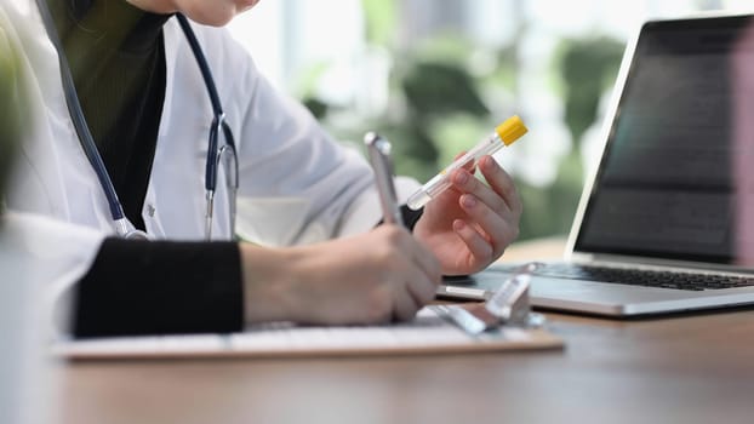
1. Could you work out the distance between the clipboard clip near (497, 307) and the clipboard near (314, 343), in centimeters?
14
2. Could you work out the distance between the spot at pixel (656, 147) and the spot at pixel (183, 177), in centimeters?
44
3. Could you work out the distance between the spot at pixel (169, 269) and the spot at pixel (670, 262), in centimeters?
64
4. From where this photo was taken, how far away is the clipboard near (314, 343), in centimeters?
97
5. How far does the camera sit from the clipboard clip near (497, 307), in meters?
1.05
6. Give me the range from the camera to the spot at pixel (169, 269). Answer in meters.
1.02
